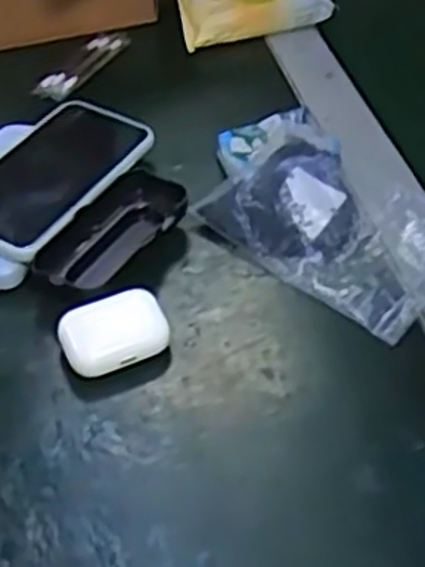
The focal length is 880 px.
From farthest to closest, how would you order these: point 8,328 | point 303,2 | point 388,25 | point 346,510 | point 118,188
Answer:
point 388,25
point 303,2
point 118,188
point 8,328
point 346,510

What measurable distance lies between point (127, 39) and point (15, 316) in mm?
321

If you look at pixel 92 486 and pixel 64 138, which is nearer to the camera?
pixel 92 486

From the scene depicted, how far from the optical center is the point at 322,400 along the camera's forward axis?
0.48 metres

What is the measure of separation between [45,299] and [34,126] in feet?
0.51

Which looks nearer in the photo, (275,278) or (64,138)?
(275,278)

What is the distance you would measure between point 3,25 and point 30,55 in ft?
0.12

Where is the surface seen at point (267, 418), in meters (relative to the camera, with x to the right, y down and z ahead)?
(0.029, 0.069, 0.475)

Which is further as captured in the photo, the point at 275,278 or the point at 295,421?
the point at 275,278

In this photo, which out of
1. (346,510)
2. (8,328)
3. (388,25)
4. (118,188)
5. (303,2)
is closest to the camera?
(346,510)

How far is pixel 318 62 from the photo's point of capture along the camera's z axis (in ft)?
2.36

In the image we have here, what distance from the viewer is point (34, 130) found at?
622 mm

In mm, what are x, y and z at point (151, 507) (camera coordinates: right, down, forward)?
(-30, 106, 442)

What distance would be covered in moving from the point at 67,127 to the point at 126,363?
21.7 cm

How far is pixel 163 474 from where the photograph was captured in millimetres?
457

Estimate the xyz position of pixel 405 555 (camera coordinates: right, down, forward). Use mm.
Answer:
(87, 122, 420)

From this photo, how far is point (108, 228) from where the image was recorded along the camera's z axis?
0.57m

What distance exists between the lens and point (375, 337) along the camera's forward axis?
51.5 cm

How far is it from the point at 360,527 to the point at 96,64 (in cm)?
45.2

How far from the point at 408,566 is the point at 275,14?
0.49m

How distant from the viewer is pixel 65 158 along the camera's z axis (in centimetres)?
60.3

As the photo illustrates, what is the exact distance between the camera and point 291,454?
0.46 metres

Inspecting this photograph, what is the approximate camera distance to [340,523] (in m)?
0.43
